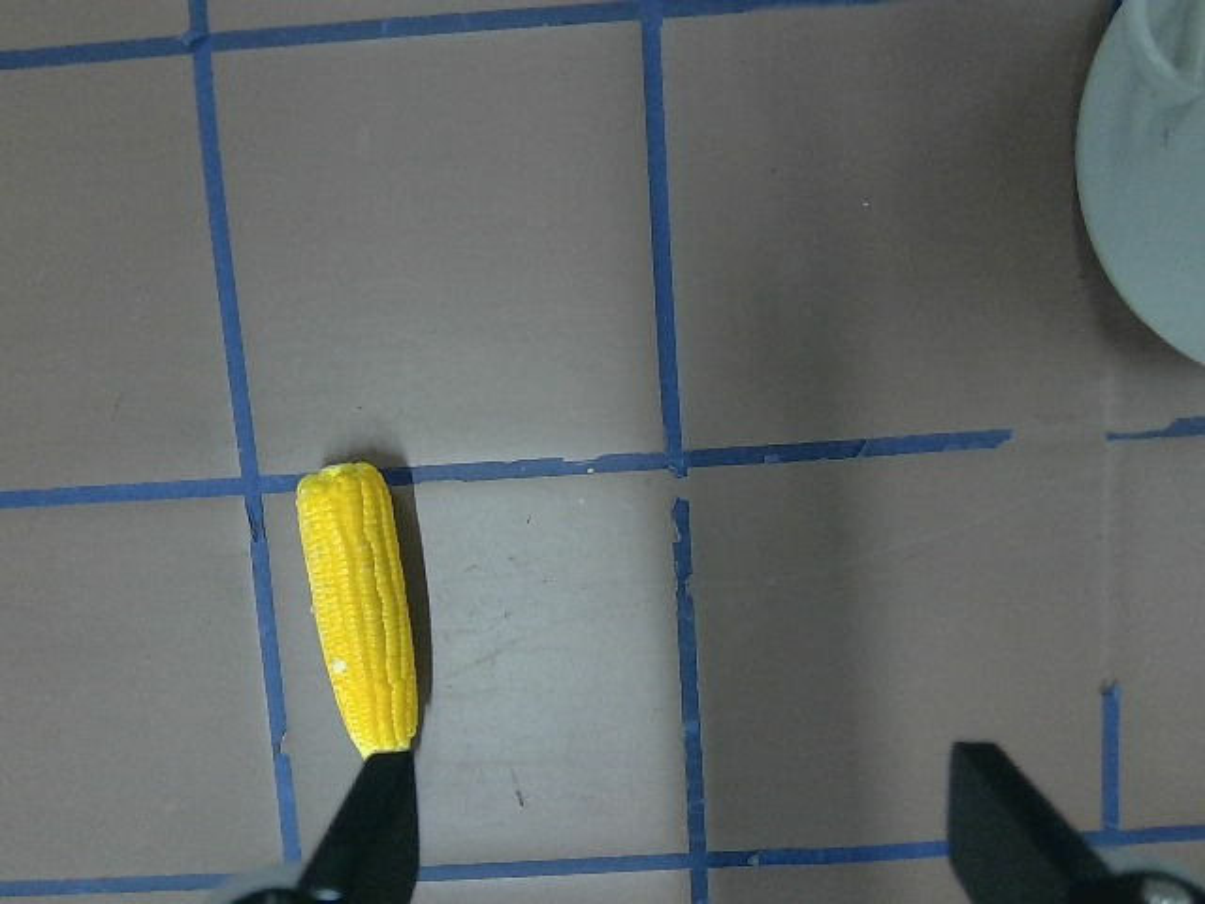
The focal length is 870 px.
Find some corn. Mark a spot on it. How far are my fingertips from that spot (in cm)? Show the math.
Where the fingertips would meet: at (675, 768), depth: about 16.0 cm
Corn: at (345, 507), depth: about 45.8 cm
Forward = object depth - fingertip depth = 45.8 - 16.0 = 29.8 cm
Right of the fingertips: about -15.0 cm
Down from the fingertips: about -3.0 cm
Distance = sqrt(forward^2 + right^2 + down^2) = sqrt(29.8^2 + (-15.0)^2 + (-3.0)^2) = 33.5 cm
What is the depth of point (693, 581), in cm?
50.2
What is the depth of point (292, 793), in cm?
52.5
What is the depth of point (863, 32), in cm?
46.1
